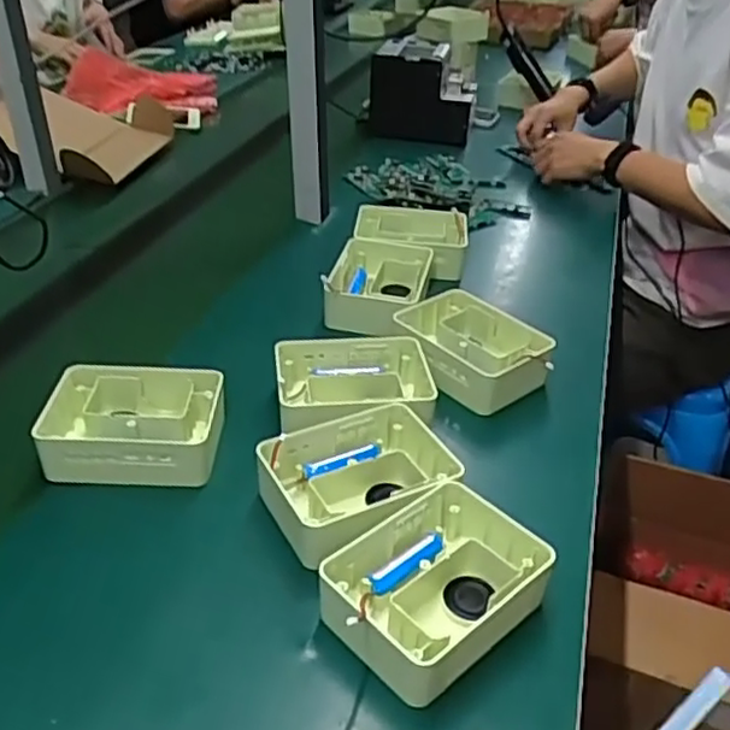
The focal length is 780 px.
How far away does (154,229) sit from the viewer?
3.793 ft

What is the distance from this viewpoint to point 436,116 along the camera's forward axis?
4.644 ft

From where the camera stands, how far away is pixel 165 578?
572 millimetres

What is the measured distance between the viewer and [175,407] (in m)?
0.716

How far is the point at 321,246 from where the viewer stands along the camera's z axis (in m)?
1.037

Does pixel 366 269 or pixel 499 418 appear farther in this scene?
pixel 366 269

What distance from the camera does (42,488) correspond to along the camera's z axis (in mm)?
654

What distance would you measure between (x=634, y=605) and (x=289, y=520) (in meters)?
0.741

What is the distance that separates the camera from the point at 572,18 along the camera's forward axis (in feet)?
6.978

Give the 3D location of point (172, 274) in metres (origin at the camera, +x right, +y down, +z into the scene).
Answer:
(-0.267, -0.126, 1.076)

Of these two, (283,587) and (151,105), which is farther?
(151,105)

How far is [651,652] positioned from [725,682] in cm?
88.0

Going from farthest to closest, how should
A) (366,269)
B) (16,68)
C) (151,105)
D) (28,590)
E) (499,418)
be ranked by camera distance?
(151,105) > (16,68) > (366,269) > (499,418) > (28,590)

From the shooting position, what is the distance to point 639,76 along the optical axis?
4.754 feet

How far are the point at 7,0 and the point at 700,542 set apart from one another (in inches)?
53.67

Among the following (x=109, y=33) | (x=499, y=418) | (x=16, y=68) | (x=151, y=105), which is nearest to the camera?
(x=499, y=418)

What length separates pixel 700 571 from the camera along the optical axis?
1.291 metres

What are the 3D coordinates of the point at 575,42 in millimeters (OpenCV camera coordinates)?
(543, -832, 2002)

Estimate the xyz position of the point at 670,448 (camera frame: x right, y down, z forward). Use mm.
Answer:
(518, 142, 1316)

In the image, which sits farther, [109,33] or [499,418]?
[109,33]

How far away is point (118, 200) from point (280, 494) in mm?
807

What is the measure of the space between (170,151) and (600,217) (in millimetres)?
764

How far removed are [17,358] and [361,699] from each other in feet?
2.064
